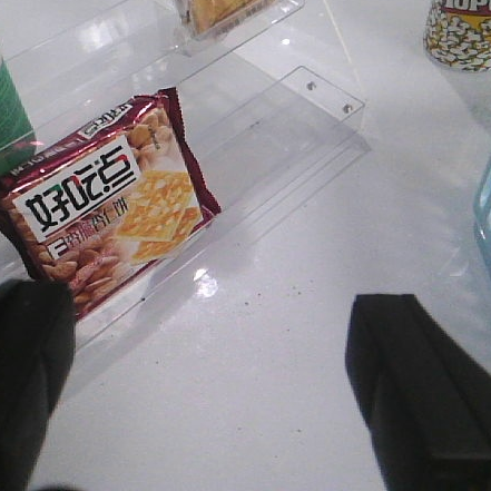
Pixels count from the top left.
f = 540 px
Query: the dark red-brown snack wrapper located at (105, 204), width
Reply in plain English.
Result: Measured across, the dark red-brown snack wrapper located at (105, 204) comes to 0.134 metres.
